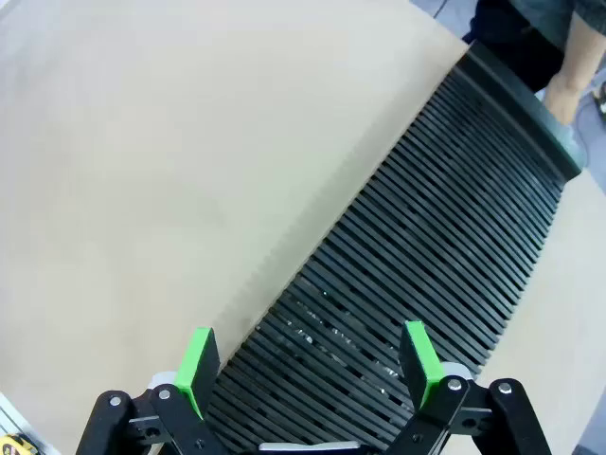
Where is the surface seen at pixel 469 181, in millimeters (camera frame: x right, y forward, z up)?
(142, 268, 46)

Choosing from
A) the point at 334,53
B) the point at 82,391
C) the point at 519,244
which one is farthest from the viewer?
the point at 334,53

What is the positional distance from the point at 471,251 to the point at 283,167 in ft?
0.553

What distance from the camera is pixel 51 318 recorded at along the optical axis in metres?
0.222

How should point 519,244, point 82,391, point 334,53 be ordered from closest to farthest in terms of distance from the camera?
point 82,391 → point 519,244 → point 334,53

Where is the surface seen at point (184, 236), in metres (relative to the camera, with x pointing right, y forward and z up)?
(-0.091, 0.250, -0.001)

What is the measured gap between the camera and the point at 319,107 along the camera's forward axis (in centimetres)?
28.4

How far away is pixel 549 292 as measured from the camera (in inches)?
11.17

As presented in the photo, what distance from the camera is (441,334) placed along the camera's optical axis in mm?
244

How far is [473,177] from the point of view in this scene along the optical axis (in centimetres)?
27.0

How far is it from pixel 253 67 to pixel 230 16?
73mm

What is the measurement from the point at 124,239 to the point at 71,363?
11.5 centimetres

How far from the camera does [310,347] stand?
0.758 ft

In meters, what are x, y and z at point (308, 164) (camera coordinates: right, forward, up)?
(0.004, 0.274, 0.058)

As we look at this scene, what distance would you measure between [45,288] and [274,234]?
0.657ft

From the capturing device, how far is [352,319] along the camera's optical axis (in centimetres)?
23.8

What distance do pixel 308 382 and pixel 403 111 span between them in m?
0.248

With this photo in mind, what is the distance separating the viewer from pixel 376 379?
0.233 metres

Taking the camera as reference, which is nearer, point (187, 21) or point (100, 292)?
point (100, 292)

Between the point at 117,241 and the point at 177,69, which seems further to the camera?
the point at 177,69

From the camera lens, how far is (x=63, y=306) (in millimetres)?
226

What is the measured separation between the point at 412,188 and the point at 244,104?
0.511 ft
